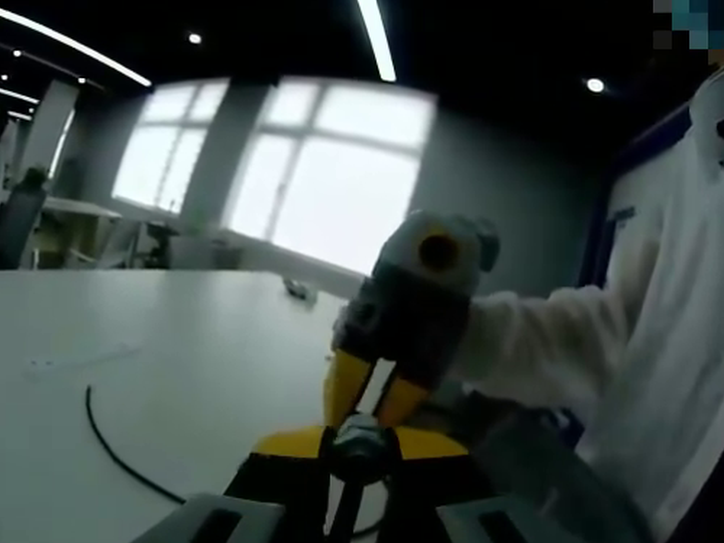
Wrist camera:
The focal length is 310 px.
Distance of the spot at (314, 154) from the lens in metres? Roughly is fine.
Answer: About 2.6 metres
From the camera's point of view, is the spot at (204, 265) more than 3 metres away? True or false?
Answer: False
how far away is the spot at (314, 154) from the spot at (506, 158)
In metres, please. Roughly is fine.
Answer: About 1.6 metres
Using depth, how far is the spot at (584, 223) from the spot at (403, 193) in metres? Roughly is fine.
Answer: About 1.6 metres
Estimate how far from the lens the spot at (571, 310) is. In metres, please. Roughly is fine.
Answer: About 0.3 metres
